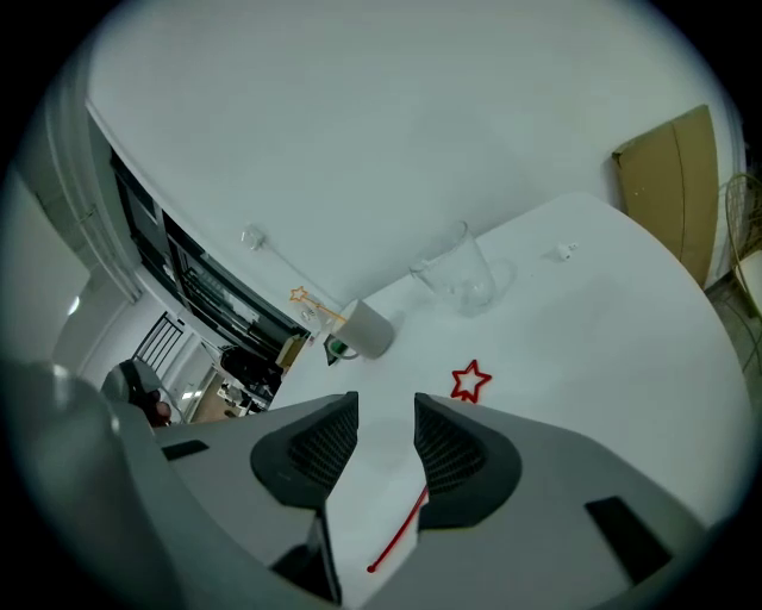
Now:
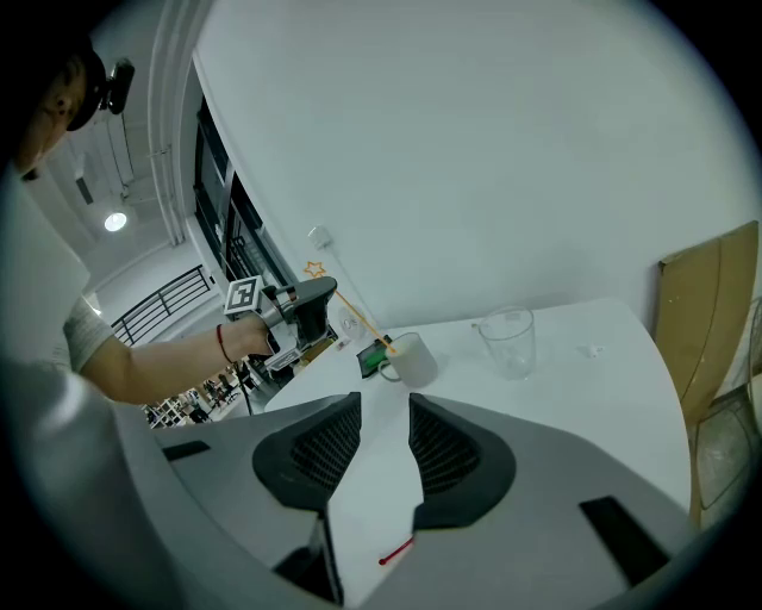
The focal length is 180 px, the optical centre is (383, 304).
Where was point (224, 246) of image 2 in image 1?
[179, 283]
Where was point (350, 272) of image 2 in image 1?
[294, 261]
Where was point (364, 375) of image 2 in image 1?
[330, 362]
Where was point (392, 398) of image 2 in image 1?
[359, 378]
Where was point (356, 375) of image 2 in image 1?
[325, 364]
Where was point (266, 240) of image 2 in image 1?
[213, 262]
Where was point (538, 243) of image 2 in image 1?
[471, 164]
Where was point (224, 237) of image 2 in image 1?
[175, 275]
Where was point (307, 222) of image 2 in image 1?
[237, 226]
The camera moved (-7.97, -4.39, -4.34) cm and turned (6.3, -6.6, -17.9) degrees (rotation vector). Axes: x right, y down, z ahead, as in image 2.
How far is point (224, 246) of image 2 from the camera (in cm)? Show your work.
Same point in image 1: (179, 283)
Lens distortion: too large to triangulate
Depth ≈ 231.1 cm
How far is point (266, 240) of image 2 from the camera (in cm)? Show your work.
Same point in image 1: (213, 262)
Lens distortion: too large to triangulate
Depth ≈ 172.0 cm
